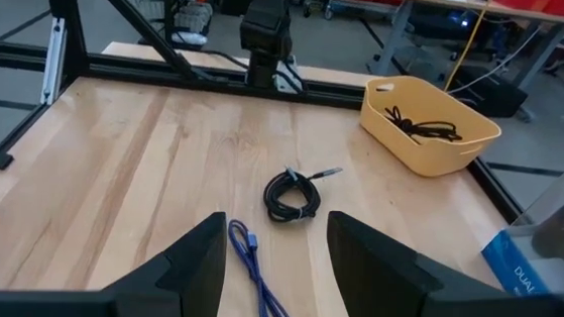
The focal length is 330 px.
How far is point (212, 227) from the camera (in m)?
0.089
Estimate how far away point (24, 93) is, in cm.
204.4
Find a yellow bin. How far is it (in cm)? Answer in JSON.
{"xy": [437, 156], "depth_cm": 47.7}
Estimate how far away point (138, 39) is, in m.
2.616
